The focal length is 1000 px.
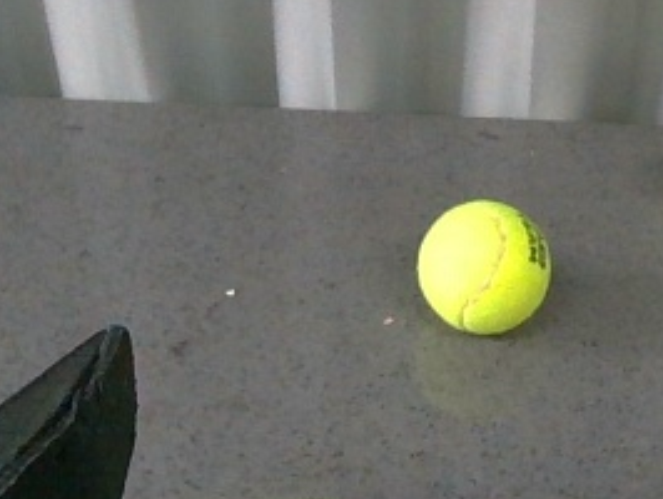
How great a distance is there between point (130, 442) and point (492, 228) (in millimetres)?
387

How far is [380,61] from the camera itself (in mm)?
705

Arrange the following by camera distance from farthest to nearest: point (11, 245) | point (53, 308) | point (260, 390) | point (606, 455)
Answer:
point (11, 245), point (53, 308), point (260, 390), point (606, 455)

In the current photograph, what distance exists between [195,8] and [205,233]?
20.4 cm

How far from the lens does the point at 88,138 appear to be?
27.02 inches

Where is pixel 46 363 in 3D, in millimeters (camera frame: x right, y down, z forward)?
(-136, 54, 502)

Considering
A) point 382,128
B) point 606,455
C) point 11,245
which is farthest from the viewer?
point 382,128

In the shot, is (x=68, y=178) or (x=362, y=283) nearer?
(x=362, y=283)

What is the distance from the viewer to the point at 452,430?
0.459 metres

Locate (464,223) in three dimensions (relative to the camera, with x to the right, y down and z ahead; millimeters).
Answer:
(66, -13, 486)

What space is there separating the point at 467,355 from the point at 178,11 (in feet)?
1.152

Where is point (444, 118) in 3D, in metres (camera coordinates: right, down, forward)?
(0.082, -0.094, 0.709)

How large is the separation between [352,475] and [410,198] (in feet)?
0.735

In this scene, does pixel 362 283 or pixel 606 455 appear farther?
pixel 362 283

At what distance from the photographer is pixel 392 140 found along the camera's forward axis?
0.681 m

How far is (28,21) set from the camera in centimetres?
73.2

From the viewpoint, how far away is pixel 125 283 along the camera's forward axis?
0.553 m

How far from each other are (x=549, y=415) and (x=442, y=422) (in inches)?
1.99

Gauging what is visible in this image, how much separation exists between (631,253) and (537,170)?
10.1 centimetres

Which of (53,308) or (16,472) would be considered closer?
(16,472)

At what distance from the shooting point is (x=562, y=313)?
52.6cm

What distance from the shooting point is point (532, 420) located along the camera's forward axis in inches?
18.25

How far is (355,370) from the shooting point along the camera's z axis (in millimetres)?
494
